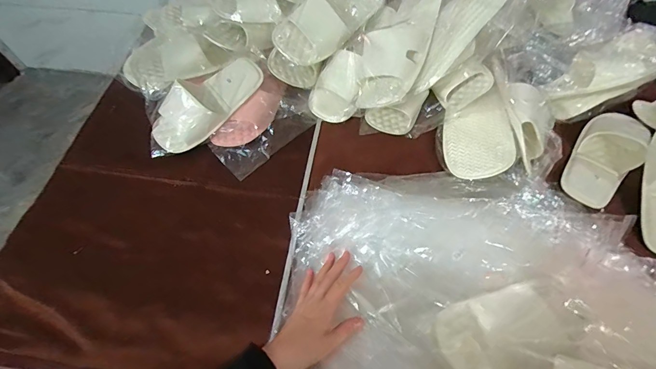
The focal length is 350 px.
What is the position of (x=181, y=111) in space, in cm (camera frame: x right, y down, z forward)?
(-26.6, -13.2, 62.6)

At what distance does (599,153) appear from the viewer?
622mm

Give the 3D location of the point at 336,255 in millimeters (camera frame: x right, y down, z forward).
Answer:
(13, 106, 518)

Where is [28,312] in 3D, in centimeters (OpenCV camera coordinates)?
(-44.7, 19.1, 51.5)

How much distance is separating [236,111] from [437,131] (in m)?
0.378

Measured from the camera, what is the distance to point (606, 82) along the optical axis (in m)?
0.593

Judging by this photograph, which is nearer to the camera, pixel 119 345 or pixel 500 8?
pixel 119 345

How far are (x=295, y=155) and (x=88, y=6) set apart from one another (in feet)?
5.490

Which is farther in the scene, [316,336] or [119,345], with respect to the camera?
[119,345]

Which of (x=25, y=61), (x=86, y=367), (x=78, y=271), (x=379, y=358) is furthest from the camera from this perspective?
(x=25, y=61)

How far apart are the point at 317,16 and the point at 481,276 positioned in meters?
0.537

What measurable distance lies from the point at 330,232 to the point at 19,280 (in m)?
0.487

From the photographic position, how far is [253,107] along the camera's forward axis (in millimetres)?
656

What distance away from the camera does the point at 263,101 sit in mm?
661

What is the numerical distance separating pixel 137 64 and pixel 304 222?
0.459 metres

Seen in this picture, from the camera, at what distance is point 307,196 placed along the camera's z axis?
597 mm

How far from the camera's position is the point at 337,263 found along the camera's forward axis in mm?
500

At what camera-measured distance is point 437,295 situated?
47.8 centimetres

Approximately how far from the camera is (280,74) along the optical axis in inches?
26.52

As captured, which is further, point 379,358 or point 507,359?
point 379,358

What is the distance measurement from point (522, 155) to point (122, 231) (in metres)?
0.669

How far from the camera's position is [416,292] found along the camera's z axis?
0.485m

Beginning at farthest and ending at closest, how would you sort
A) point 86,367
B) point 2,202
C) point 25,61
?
point 25,61, point 2,202, point 86,367
